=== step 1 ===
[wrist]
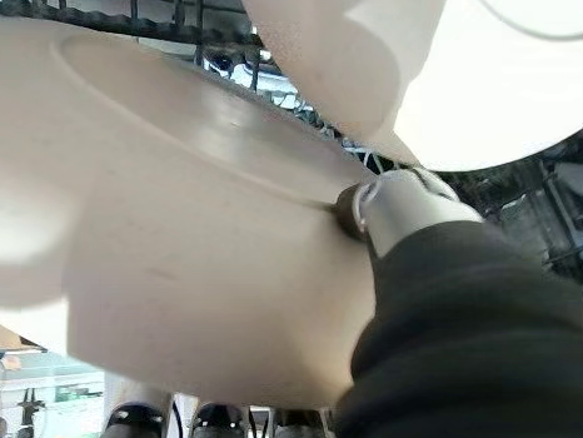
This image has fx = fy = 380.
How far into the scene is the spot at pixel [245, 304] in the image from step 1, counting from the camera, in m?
About 0.088 m
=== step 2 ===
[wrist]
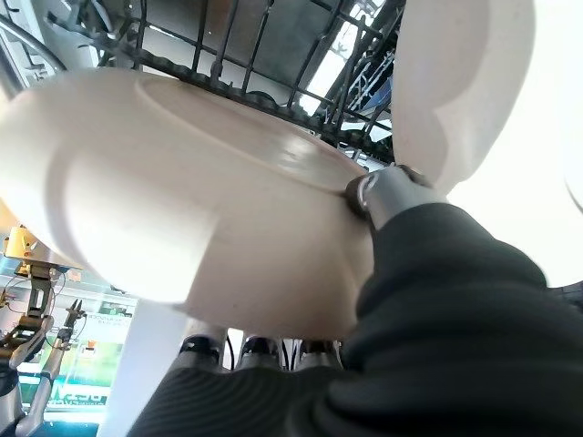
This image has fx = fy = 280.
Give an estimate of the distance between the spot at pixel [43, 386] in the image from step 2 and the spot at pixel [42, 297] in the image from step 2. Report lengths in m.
About 0.440 m
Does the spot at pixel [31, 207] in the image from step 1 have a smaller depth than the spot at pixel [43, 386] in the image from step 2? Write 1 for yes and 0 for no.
1
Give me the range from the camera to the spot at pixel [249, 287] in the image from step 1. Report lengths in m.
About 0.088 m
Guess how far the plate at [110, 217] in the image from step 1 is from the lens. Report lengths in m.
About 0.082 m
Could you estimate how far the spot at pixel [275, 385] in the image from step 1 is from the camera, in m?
About 0.092 m
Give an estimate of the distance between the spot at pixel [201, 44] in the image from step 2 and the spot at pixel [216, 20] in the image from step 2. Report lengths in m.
About 0.017 m
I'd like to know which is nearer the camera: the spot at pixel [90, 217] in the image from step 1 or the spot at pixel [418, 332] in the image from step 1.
The spot at pixel [418, 332] in the image from step 1
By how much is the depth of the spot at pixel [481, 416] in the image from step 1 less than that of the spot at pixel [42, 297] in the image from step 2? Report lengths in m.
1.412 m
